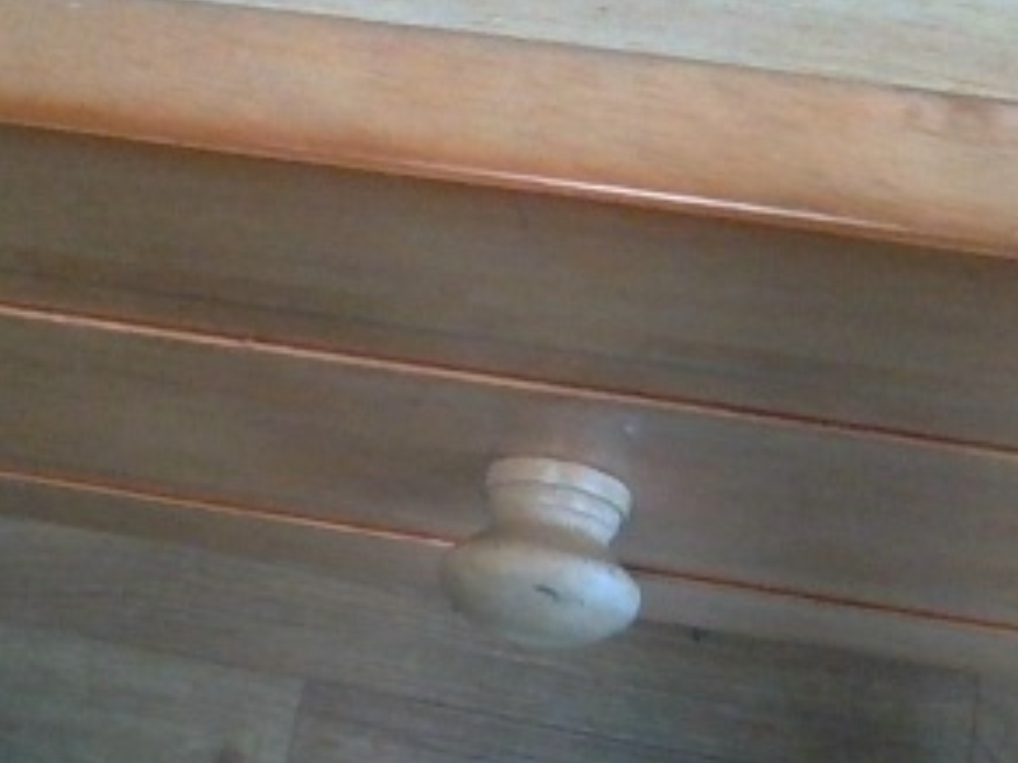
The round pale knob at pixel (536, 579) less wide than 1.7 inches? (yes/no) Yes.
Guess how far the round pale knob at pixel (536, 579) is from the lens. 6.4 inches.
